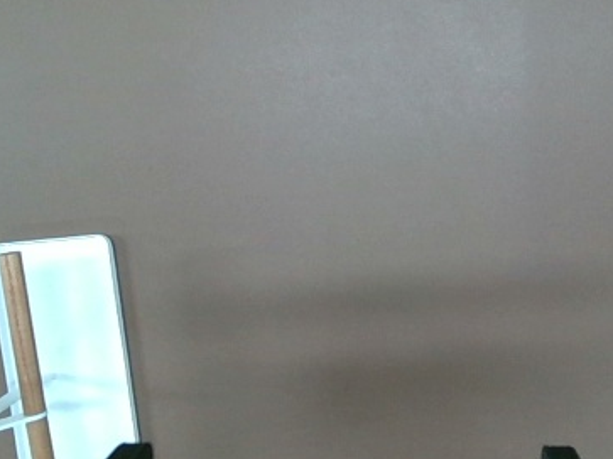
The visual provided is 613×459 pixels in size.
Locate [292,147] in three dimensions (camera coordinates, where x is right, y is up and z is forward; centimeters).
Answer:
(-1.0, 6.8, 54.4)

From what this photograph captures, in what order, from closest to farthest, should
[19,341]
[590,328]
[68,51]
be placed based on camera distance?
[19,341] < [590,328] < [68,51]

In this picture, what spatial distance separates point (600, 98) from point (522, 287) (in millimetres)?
167

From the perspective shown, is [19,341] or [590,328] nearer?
[19,341]

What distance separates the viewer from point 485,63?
51.0 cm

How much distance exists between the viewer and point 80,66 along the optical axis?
1.846 feet

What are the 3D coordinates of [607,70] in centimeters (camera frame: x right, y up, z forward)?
(24.0, 12.8, 49.5)

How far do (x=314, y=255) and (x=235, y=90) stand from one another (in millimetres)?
151

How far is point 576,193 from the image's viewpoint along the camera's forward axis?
1.680 feet

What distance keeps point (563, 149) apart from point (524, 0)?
0.403ft

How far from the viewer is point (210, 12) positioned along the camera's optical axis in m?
0.539

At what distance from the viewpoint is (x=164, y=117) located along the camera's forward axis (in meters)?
0.557

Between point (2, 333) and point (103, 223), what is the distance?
134mm

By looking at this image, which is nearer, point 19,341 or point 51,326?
point 19,341

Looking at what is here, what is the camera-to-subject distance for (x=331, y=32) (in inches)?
20.70

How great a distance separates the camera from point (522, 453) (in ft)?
1.801

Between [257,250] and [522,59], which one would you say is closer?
[522,59]

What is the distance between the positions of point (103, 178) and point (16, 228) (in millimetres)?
90

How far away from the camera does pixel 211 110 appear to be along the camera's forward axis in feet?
1.805

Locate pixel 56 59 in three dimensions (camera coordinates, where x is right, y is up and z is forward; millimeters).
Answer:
(-204, 141, 565)

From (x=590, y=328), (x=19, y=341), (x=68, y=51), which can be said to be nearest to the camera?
(x=19, y=341)

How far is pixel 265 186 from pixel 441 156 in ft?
0.483

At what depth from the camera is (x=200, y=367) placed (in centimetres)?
58.3
